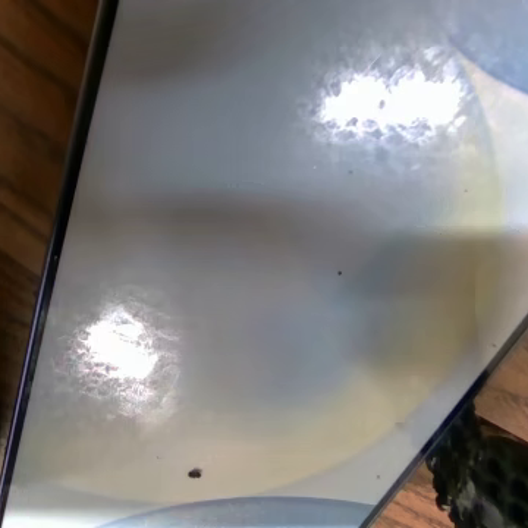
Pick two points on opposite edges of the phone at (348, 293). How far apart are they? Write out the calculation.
True size ≈ 8.5 cm
Edge pixels: (54, 232), (525, 331)
Size in pixels = √((525 − 54)² + (331 − 232)²) = 481 px
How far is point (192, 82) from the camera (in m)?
0.066
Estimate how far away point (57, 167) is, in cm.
7.2
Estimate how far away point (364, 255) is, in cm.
7.9
